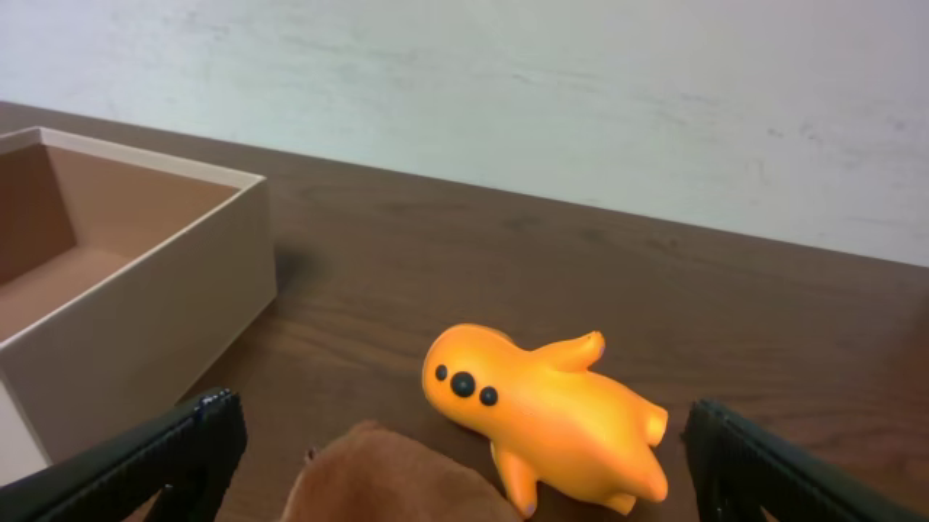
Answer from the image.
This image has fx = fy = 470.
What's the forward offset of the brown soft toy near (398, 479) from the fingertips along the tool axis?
0.065 m along the approach axis.
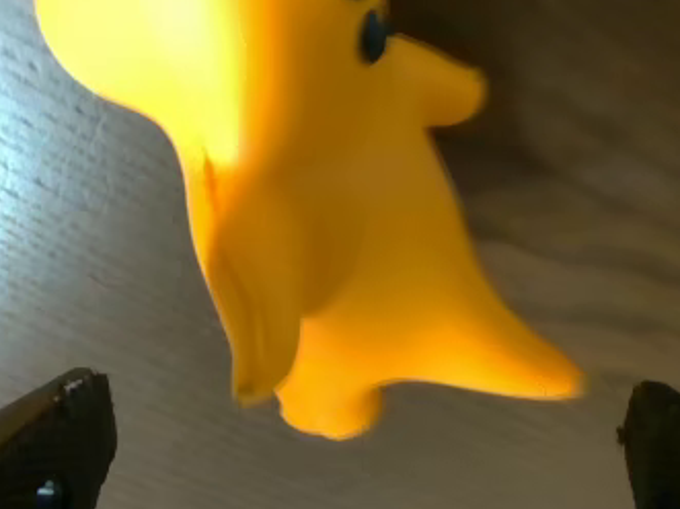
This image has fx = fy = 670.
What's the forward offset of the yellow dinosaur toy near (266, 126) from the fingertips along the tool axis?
0.042 m along the approach axis.
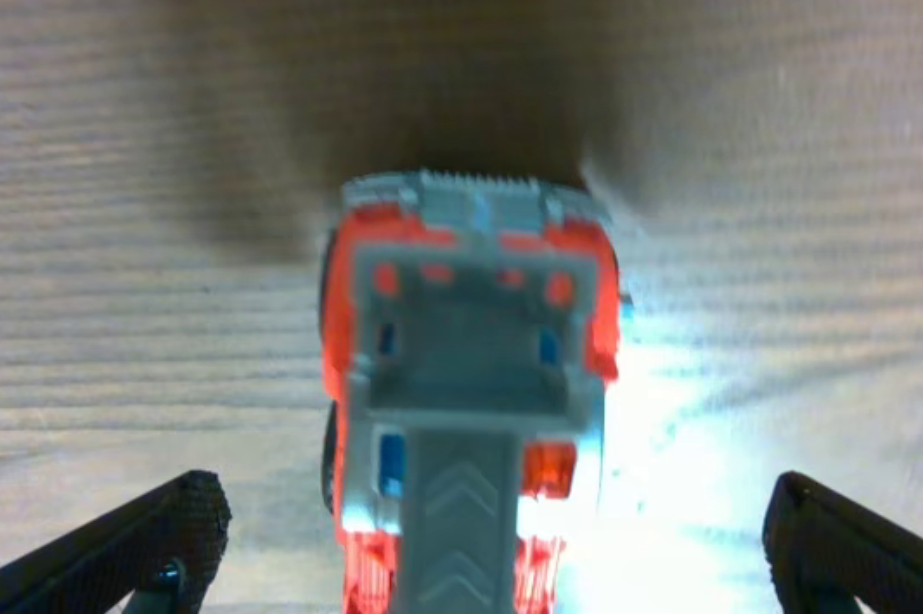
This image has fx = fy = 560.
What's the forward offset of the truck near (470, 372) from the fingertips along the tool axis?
0.008 m along the approach axis.
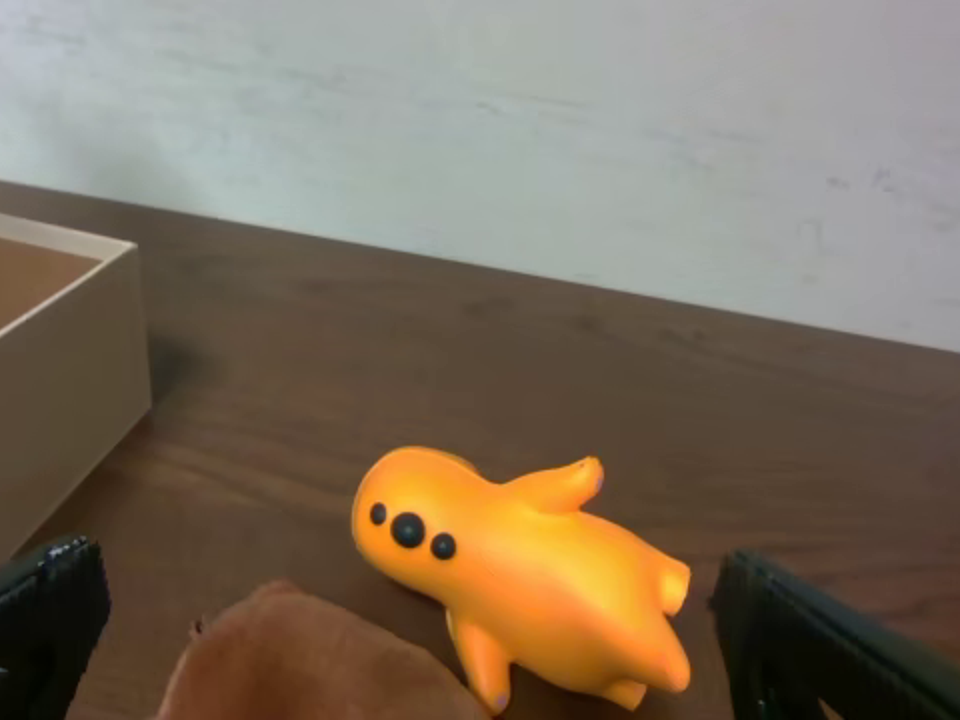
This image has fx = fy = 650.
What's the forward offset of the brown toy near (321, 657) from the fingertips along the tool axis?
0.066 m along the approach axis.
